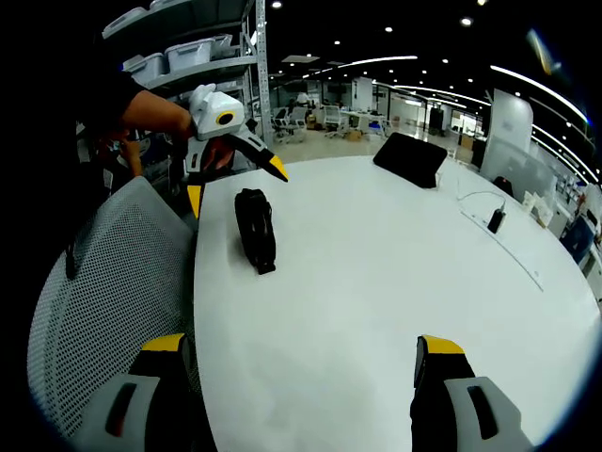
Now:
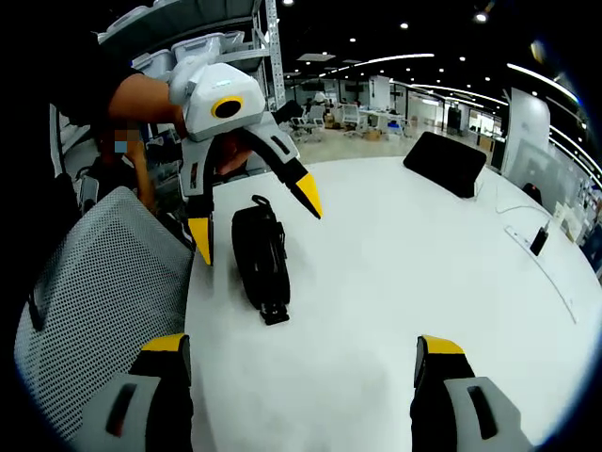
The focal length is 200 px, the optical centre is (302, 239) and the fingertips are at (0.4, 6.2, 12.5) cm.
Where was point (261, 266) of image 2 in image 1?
[257, 227]
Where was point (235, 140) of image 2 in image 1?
[223, 143]
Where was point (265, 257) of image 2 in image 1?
[259, 221]
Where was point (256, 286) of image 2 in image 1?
[252, 244]
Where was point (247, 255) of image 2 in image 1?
[246, 218]
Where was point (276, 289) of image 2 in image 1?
[266, 245]
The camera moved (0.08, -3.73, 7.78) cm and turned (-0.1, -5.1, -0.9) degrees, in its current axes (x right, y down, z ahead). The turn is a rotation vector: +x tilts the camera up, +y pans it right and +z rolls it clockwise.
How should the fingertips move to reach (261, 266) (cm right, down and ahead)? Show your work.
In image 1: (257, 227)
Lens distortion: small
Corrected for the turn = (257, 227) rotated by (0.1, 5.1, 0.9) degrees = (276, 226)
Shift in y = 226 − 266 = -40 px
Pixels from centre = 226 − 239 = -13 px
Depth = (focal length × move down − pixels from centre × move ahead) ÷ shift = (200 × (-3.73) − (-13) × 7.78) ÷ (-40) = (-746 − (-101.14)) ÷ (-40) = -644.86 ÷ (-40) = 16.1 cm
Right of the camera = (x − centre x) × depth ÷ focal length = (261 − 302) × 16.1 ÷ 200 = -3.3 cm
Down from the camera = (y − centre y) × depth ÷ focal length = (266 − 239) × 16.1 ÷ 200 = 2.2 cm
Offset = (right, down, depth) − fingertips = (-3.3, 2.2, 16.1) − (0.4, 6.2, 12.5) = (-3.7, -4.0, 3.6) cm
Would the fingertips close on that exact spot? no
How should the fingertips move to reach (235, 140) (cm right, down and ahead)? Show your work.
In image 1: (223, 143)
Lens distortion: too large to triangulate
Depth ≈ 18.8 cm
Right of the camera ≈ -7.2 cm
Down from the camera ≈ -10.6 cm
Offset = (right, down, depth) − fingertips = (-7.2, -10.6, 18.8) − (0.4, 6.2, 12.5) = (-7.6, -16.8, 6.3) cm
Would the fingertips close on that exact spot? no
